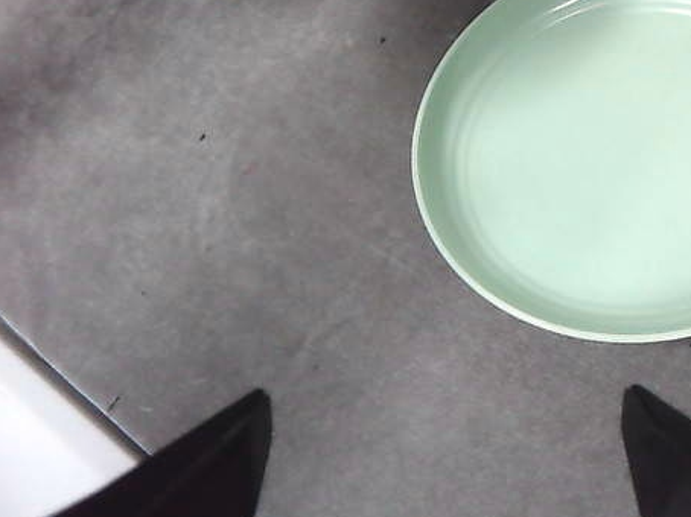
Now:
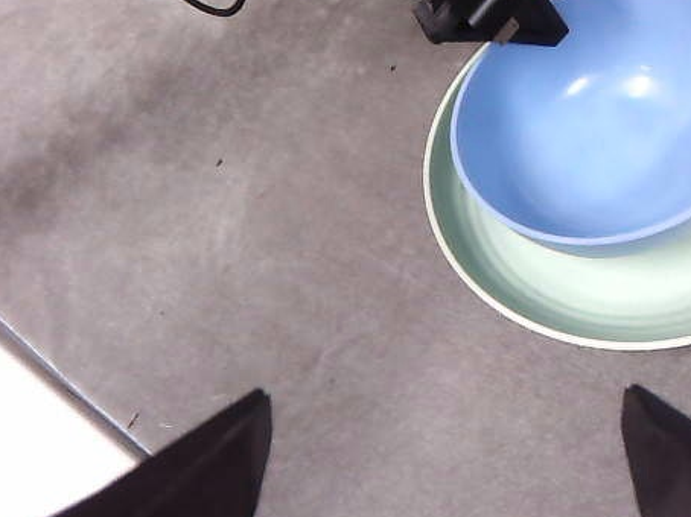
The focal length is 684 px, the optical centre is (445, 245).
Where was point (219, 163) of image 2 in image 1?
[203, 138]
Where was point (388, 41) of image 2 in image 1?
[379, 11]
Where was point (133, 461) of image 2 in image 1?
[113, 445]
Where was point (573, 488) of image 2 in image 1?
[559, 482]
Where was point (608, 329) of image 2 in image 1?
[599, 319]
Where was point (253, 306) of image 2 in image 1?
[236, 288]
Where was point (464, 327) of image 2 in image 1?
[452, 314]
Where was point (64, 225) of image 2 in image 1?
[44, 200]
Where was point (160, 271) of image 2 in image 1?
[142, 249]
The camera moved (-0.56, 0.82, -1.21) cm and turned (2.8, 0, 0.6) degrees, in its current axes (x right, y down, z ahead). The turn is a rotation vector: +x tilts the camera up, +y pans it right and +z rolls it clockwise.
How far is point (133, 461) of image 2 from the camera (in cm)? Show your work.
Match in image 1: (113, 445)
Lens distortion: small
Without the rotation = (113, 445) rotated by (-2.8, 0, -0.6) degrees = (110, 485)
Shift in y = 485 - 461 = 24 px
Pixels from centre = 485 - 245 = 240 px
Depth = (focal length * move down - pixels from centre * move ahead) / shift = (684 * 0.82 - 240 * (-1.21)) / 24 = (560.88 - (-290.4)) / 24 = 851.28 / 24 = 35.5 cm
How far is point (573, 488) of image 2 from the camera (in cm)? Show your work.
Match in image 1: (559, 482)
Lens distortion: small
Without the rotation = (559, 482) rotated by (-2.8, 0, -0.6) degrees = (564, 519)
Shift in y = 519 - 488 = 31 px
Pixels from centre = 519 - 245 = 274 px
Depth = (focal length * move down - pixels from centre * move ahead) / shift = (684 * 0.82 - 274 * (-1.21)) / 31 = (560.88 - (-331.54)) / 31 = 892.42 / 31 = 28.8 cm
